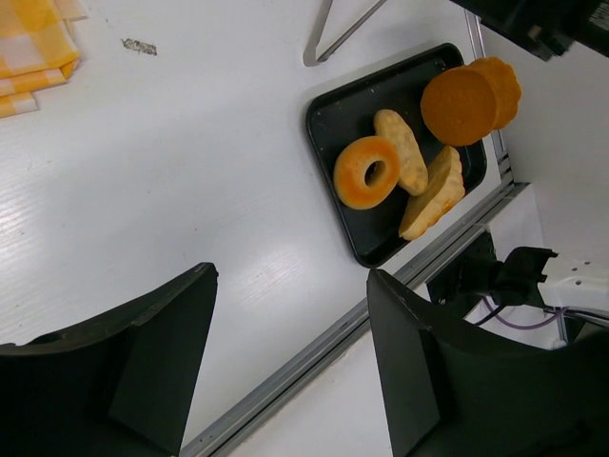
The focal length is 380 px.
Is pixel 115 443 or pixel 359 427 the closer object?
pixel 115 443

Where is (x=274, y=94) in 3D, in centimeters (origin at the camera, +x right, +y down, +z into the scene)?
(-3.5, -16.1, 43.9)

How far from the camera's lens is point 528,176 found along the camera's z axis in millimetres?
791

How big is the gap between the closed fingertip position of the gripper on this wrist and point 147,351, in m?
0.07

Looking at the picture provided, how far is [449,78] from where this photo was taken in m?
0.53

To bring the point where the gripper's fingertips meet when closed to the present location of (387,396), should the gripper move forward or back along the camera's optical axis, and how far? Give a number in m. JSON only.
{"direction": "back", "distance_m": 0.039}

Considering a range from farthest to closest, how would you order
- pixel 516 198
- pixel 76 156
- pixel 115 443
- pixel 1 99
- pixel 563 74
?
pixel 516 198, pixel 563 74, pixel 76 156, pixel 1 99, pixel 115 443

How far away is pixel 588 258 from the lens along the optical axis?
0.78 m

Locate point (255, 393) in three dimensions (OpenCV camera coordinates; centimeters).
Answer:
(-5.9, 19.5, 44.9)

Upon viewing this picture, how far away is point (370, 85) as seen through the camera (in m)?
0.52

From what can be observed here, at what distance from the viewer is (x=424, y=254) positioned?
0.62m

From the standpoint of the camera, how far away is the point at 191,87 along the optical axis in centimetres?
38.4

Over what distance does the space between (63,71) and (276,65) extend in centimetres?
22.1

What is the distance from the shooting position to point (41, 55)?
300 mm

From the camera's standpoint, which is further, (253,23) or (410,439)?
(253,23)

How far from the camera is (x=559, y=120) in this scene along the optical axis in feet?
2.28

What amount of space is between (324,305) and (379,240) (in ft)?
0.42

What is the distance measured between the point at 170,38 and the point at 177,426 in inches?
14.69

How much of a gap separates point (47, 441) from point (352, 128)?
0.49 meters

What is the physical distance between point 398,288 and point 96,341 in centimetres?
8.2

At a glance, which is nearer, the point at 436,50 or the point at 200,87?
the point at 200,87

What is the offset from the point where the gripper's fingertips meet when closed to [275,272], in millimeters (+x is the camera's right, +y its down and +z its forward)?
(-29, 33, 304)

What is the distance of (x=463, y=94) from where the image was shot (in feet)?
1.72

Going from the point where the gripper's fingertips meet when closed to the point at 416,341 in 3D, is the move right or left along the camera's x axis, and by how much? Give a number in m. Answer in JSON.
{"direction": "right", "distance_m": 0.030}

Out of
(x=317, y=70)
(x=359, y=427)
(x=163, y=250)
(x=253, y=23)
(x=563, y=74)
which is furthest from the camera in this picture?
(x=563, y=74)

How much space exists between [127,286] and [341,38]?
0.40 metres

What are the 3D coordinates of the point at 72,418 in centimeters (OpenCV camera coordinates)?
(-4.0, 3.2, 6.4)
